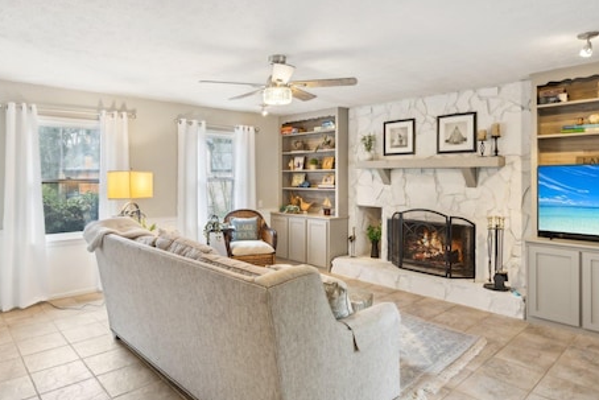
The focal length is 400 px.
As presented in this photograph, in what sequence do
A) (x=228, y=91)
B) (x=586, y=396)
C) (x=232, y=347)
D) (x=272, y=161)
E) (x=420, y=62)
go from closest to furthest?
(x=232, y=347) → (x=586, y=396) → (x=420, y=62) → (x=228, y=91) → (x=272, y=161)

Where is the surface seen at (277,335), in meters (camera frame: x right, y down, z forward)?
(-0.10, 0.58, 1.73)

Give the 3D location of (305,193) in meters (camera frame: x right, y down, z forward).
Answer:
(0.09, -0.13, 6.92)

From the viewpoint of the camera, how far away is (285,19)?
260 cm

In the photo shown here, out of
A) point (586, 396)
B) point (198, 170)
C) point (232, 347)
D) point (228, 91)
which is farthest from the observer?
point (198, 170)

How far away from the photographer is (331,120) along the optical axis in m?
6.27

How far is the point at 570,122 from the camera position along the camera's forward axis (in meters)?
4.18

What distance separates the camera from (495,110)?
15.4ft

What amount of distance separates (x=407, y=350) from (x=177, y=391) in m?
1.86

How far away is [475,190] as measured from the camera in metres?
4.93

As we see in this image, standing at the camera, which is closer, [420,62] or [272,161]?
[420,62]

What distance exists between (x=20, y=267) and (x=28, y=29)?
2.69 metres

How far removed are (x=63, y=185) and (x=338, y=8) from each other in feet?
12.8

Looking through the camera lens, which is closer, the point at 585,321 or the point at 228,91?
the point at 585,321

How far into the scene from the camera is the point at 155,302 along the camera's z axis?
8.54ft

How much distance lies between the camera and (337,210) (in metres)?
6.11

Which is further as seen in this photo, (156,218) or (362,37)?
(156,218)

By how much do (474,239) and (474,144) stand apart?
1.14 meters

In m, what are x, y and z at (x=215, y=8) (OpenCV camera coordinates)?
(-0.53, -1.21, 2.42)

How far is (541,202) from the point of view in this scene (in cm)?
415

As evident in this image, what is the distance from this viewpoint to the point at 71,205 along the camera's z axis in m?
4.69

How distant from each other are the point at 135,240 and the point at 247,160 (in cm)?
353

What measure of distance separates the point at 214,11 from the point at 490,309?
403cm
